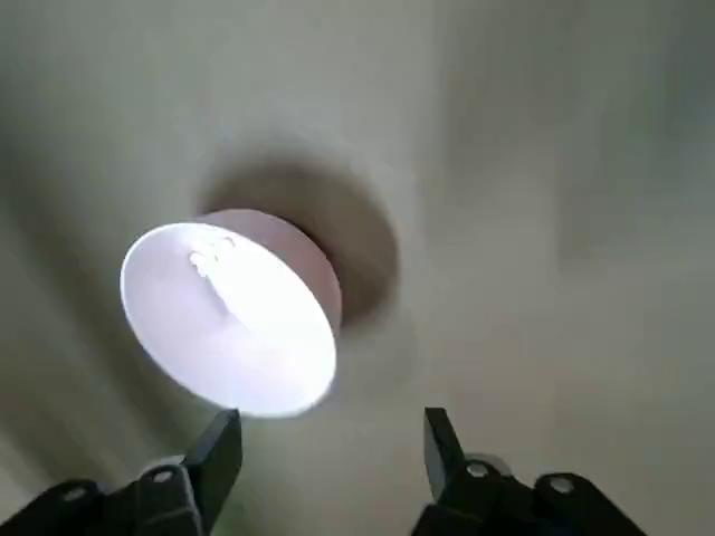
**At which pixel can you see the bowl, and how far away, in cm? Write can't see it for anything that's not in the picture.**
(229, 324), 26 cm

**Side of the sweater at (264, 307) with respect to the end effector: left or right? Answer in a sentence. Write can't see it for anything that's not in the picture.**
can't see it

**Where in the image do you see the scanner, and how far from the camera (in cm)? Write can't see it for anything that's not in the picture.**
can't see it

